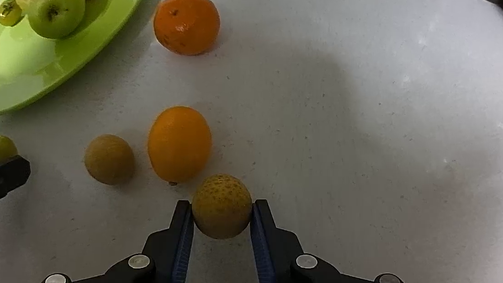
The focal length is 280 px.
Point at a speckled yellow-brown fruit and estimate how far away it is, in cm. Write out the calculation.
Location: (222, 205)
Edge pixels: (222, 173), (222, 239)
Span in the image = 239 - 173 = 66 px
Actual span ≈ 2.8 cm
Depth = focal length * actual span / span in the image = 280 * 2.8 / 66 = 11.9 cm
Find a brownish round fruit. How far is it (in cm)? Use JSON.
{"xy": [108, 159], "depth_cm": 13.5}
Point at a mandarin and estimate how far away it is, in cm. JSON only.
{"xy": [186, 23], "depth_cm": 15.7}
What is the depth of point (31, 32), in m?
0.212
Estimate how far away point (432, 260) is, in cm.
11.7
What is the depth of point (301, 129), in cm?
15.7
